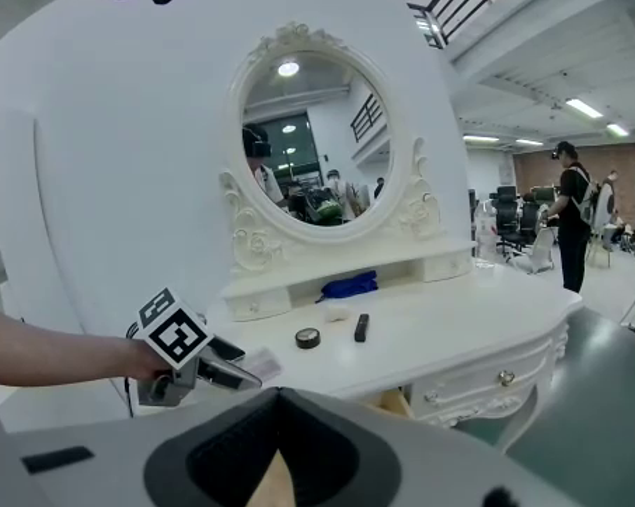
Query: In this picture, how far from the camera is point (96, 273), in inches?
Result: 22.2 in
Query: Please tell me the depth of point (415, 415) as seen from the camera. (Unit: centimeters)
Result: 32.3 cm
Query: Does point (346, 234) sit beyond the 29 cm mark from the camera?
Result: Yes
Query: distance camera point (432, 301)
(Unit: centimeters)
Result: 47.4 cm
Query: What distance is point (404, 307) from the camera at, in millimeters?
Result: 472 mm
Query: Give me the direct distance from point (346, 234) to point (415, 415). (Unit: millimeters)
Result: 487 mm
